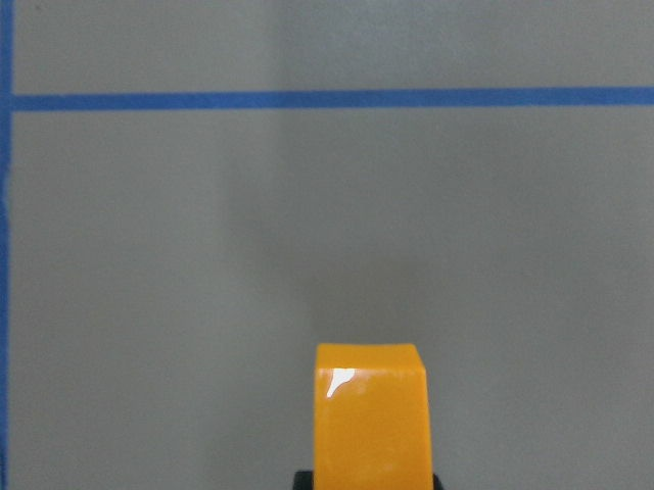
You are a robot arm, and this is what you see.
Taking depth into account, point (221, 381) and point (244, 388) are 0.6 inches apart.
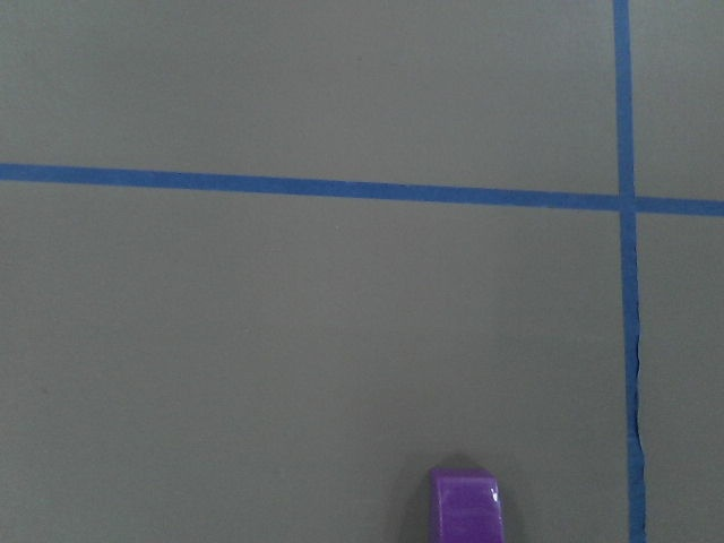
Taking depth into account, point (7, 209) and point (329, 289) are 7.3 inches apart.
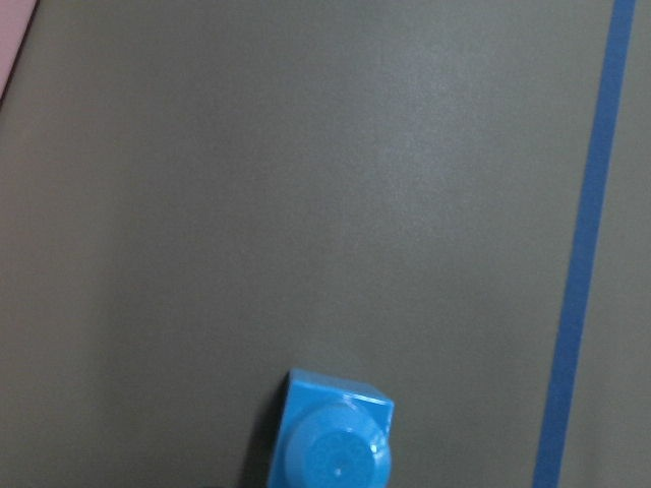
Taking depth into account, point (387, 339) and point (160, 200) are 4.0 inches apart.
